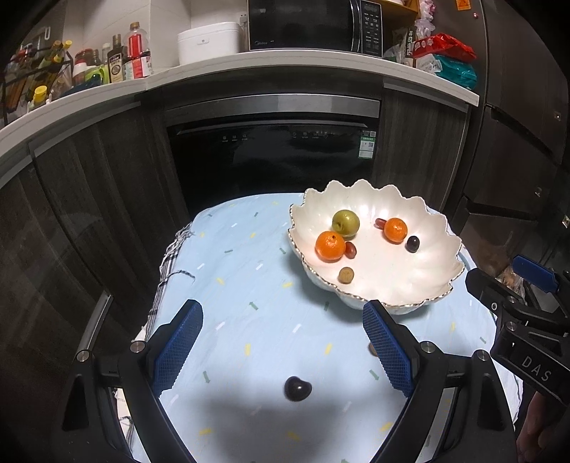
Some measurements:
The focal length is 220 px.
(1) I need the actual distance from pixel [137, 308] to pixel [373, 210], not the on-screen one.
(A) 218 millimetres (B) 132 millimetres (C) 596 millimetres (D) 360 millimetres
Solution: C
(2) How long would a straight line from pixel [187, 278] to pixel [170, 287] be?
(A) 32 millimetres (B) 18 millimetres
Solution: A
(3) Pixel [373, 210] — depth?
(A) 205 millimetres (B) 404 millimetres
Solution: B
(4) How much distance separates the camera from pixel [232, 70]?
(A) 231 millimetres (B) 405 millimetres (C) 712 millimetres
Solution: B
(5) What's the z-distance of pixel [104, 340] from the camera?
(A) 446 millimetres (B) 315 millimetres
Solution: B
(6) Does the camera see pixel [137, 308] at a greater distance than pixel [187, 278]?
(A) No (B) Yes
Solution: B
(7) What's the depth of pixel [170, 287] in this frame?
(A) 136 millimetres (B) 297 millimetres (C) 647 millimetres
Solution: B
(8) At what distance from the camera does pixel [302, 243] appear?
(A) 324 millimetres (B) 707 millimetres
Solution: A
